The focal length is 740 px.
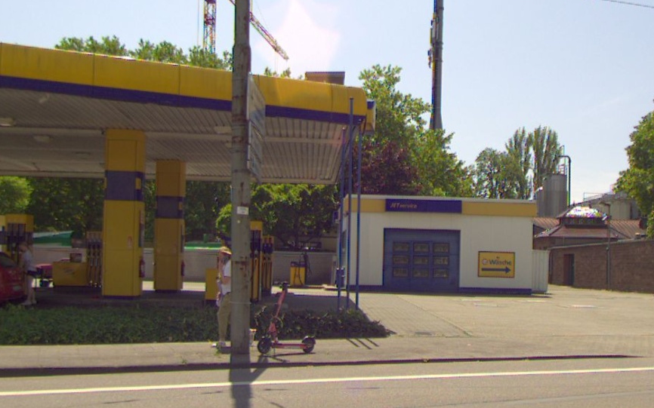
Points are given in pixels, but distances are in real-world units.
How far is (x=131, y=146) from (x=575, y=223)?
50.3 meters

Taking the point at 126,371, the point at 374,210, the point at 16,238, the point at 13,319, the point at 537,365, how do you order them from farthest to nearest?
the point at 374,210 → the point at 16,238 → the point at 13,319 → the point at 537,365 → the point at 126,371

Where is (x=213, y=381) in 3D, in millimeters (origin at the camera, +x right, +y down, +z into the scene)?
(-1397, 2115, 9081)

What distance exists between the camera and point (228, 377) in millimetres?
9392

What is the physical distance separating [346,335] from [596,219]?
5487 centimetres

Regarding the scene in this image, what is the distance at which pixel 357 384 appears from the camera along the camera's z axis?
9.12 meters

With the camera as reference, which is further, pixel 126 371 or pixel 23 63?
pixel 23 63

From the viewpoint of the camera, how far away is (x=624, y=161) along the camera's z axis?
48.6m

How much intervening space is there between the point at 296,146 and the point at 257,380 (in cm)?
1576

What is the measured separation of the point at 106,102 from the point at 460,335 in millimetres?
9997

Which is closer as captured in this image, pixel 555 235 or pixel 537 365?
pixel 537 365

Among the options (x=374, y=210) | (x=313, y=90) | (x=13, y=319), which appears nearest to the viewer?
(x=13, y=319)

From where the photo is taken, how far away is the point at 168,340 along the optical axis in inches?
502

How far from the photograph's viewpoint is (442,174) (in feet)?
202

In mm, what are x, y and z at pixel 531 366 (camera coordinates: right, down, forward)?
(3128, 2402, 11171)

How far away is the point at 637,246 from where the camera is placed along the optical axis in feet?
147

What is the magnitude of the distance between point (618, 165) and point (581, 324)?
32.2 metres

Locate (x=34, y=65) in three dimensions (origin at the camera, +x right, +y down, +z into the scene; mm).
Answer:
(-6020, -2724, 15710)

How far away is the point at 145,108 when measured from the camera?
61.2ft

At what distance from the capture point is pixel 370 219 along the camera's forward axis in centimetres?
3629

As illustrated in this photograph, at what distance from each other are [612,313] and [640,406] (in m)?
16.3

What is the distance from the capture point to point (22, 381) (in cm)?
906

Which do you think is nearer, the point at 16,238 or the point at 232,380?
the point at 232,380
